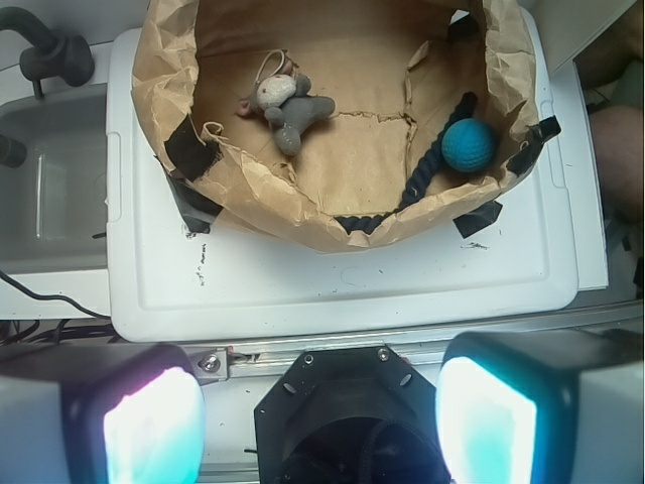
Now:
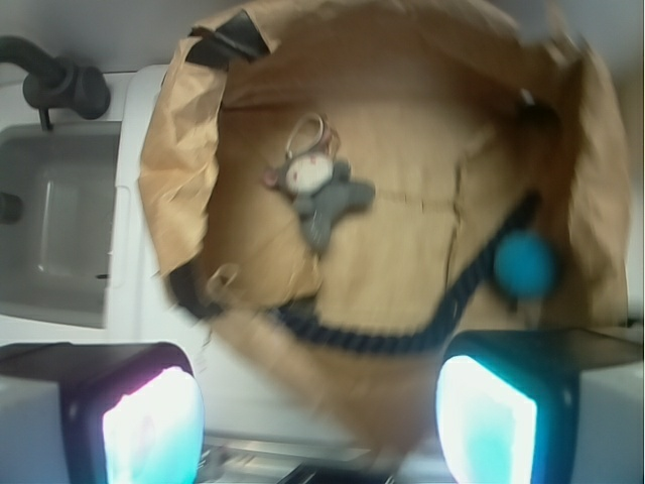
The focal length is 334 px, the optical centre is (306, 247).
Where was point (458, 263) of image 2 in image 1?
[414, 162]
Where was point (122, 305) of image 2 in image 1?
[121, 237]
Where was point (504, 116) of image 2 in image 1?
[436, 37]
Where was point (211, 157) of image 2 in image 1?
[191, 60]
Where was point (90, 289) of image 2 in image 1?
[88, 246]
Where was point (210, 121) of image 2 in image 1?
[188, 33]
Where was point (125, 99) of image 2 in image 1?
[109, 61]
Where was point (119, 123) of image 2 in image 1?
[105, 84]
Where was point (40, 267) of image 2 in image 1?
[37, 234]
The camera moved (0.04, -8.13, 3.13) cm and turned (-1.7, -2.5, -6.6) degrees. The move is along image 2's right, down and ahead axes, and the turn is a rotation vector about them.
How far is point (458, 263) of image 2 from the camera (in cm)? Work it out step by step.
Match in image 1: (414, 162)
Lens distortion: small
Corrected for the turn = (414, 162) rotated by (1.7, 2.5, 6.6) degrees = (441, 164)
Parallax in y = 164 - 263 = -99 px
Pixels from centre = 164 - 247 = -83 px
Depth = (focal length * move down - pixels from centre * move ahead) / parallax = (334 * (-8.13) - (-83) * 3.13) / (-99) = (-2715.42 - (-259.79)) / (-99) = -2455.63 / (-99) = 24.8 cm
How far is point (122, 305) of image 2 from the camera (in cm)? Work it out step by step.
Match in image 1: (121, 237)
Lens distortion: small
Corrected for the turn = (121, 237) rotated by (1.7, 2.5, 6.6) degrees = (142, 207)
Parallax in y = 207 - 305 = -98 px
Pixels from centre = 207 - 247 = -40 px
Depth = (focal length * move down - pixels from centre * move ahead) / parallax = (334 * (-8.13) - (-40) * 3.13) / (-98) = (-2715.42 - (-125.2)) / (-98) = -2590.22 / (-98) = 26.4 cm
